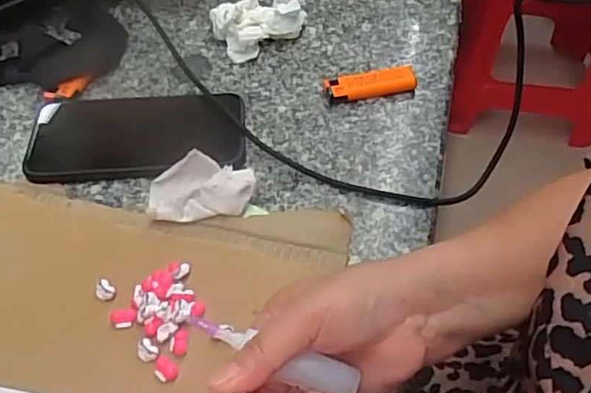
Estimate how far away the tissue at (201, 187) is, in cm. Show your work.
Edge pixels: (149, 187), (254, 187)
Actual size ≈ 7.5 cm
Size in pixels = 254 − 149 = 105 px
Focal length ≈ 580 px
Distance = focal length × actual size ÷ size in pixels = 580 × 7.5 ÷ 105 = 41.4 cm
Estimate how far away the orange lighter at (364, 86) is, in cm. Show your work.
Edge pixels: (324, 92), (416, 78)
Actual size ≈ 8.3 cm
Size in pixels = √((416 − 324)² + (92 − 78)²) = 93 px
Distance = focal length × actual size ÷ size in pixels = 580 × 8.3 ÷ 93 = 51.8 cm
